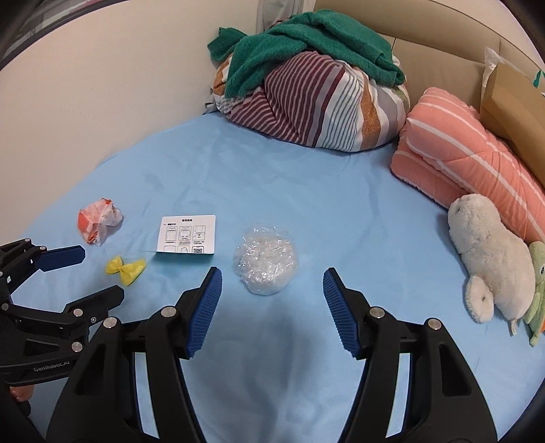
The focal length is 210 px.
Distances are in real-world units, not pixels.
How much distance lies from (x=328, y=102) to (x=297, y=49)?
0.525 feet

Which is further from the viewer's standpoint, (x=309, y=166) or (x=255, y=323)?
(x=309, y=166)

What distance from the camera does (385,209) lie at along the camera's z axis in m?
0.33

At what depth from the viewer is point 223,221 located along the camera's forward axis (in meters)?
0.31

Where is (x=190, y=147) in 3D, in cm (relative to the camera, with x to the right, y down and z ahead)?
(-20.2, -17.8, 47.0)

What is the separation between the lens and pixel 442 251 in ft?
0.88

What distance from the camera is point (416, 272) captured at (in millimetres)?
248

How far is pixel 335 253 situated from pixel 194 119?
0.62 metres

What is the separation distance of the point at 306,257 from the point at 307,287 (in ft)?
0.14

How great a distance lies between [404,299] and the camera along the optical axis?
22.2 centimetres

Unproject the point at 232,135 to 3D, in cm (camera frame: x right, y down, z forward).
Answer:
(-10.4, -22.1, 51.2)

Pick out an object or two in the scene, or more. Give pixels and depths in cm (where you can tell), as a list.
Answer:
- beige wall (102, 85)
- card (187, 234): 28.8 cm
- plastic wad (266, 264): 21.5 cm
- folded pink quilt (469, 150)

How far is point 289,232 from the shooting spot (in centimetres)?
30.0

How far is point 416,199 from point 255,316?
37.5 centimetres

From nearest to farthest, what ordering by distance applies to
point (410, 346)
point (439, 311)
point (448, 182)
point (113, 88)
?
1. point (410, 346)
2. point (439, 311)
3. point (448, 182)
4. point (113, 88)

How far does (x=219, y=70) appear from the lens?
21.04 inches

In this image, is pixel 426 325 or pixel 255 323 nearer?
pixel 426 325

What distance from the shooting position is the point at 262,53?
368mm
